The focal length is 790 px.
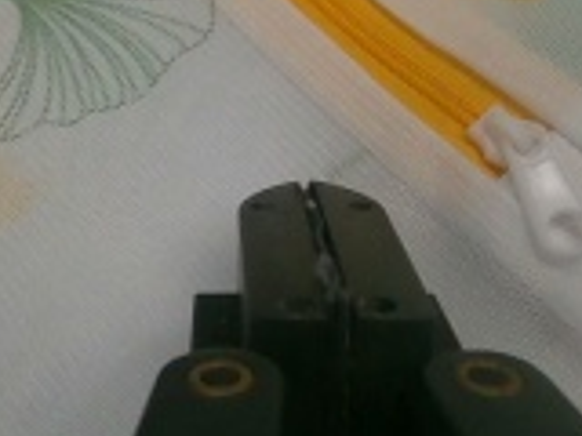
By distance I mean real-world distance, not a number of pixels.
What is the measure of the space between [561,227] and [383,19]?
0.045 m

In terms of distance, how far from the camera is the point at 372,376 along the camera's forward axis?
0.076m

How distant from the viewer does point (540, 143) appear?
0.377 ft

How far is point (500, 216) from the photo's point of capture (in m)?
0.112

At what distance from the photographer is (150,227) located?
119 mm

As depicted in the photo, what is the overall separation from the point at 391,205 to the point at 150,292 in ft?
0.122

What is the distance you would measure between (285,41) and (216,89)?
0.55 inches

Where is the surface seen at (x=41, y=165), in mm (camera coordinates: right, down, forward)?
(-40, -9, 125)

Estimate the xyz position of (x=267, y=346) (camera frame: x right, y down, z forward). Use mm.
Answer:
(-2, 12, 76)

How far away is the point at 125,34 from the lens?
133mm

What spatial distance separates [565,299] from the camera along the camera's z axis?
106 mm

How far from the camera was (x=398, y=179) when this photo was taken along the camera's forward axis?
0.387 ft

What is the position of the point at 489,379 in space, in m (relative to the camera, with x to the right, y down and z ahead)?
(0.017, 0.014, 0.072)

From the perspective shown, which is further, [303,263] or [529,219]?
[529,219]

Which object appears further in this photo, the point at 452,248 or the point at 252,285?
the point at 452,248

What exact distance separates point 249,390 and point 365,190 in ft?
0.182

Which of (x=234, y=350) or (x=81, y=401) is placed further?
(x=81, y=401)

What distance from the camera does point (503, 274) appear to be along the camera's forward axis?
10.9cm

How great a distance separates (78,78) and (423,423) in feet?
0.286

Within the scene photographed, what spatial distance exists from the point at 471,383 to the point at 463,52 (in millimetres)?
69

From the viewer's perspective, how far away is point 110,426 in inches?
4.10
